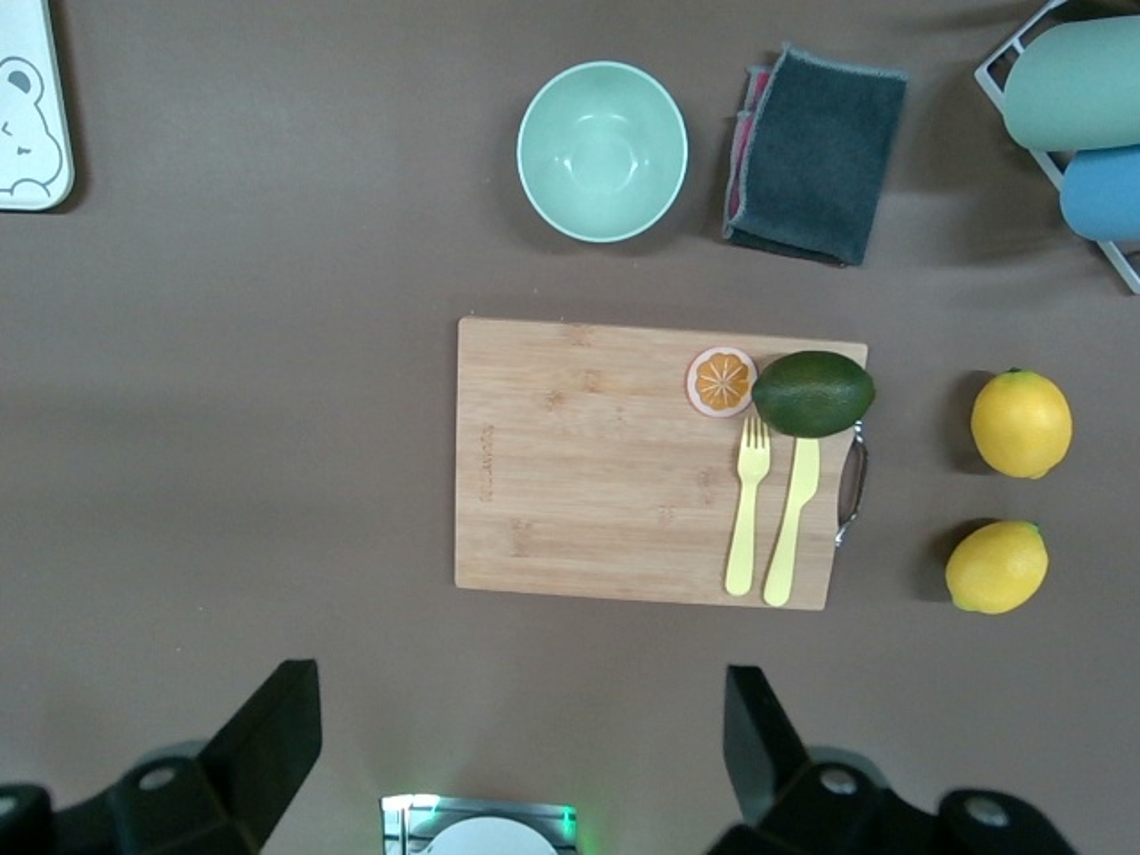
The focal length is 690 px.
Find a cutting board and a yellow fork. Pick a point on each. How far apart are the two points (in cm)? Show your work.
Cutting board: at (599, 488), depth ≈ 58.3 cm
Yellow fork: at (754, 462), depth ≈ 56.4 cm
Difference across the image ≈ 12.8 cm
Depth difference = 58.3 - 56.4 = 1.9 cm
Distance = sqrt(difference across the image^2 + depth difference^2) = sqrt(12.8^2 + 1.9^2) = 12.9 cm
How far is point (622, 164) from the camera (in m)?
0.52
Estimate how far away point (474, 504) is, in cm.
59.1
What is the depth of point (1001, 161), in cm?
52.4
